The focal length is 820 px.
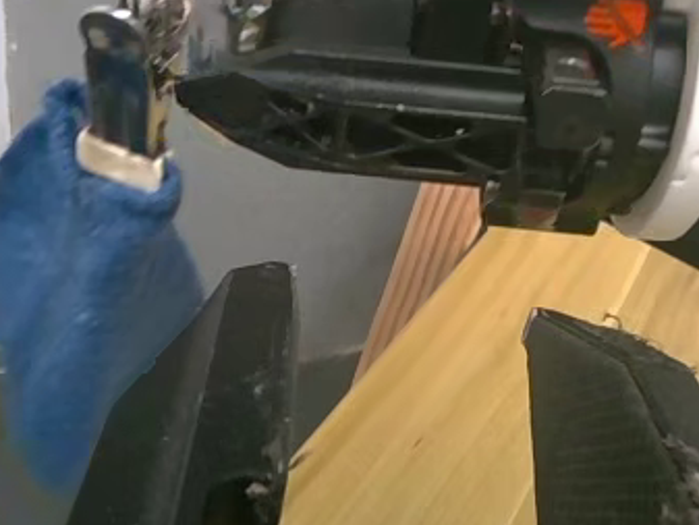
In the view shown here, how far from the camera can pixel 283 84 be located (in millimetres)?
158

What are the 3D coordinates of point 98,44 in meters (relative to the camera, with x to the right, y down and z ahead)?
(-0.049, -0.042, 0.158)

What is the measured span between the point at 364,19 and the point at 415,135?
0.135 feet

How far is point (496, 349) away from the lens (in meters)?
0.48

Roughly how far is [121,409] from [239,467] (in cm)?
1.4

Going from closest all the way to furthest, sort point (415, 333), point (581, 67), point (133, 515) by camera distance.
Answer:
point (133, 515) → point (581, 67) → point (415, 333)

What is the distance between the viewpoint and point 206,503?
0.06 meters

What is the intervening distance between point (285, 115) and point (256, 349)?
0.307ft

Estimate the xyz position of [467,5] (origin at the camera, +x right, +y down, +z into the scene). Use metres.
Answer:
(0.027, -0.058, 0.185)

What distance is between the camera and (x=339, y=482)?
0.39 meters

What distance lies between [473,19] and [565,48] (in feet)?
0.11

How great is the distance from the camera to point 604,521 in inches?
2.90

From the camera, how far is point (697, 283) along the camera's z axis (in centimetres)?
58.8

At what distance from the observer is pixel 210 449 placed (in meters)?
0.07

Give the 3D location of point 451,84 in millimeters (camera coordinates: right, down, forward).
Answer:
(20, -35, 159)

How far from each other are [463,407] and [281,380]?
38.1 cm

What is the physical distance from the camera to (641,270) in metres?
0.58

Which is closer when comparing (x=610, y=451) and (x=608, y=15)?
(x=610, y=451)

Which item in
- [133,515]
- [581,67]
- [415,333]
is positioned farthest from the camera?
[415,333]

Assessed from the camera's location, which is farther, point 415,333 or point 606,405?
point 415,333

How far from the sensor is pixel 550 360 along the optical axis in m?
0.10

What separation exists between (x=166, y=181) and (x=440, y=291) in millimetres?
346

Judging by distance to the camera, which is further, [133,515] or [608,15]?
[608,15]
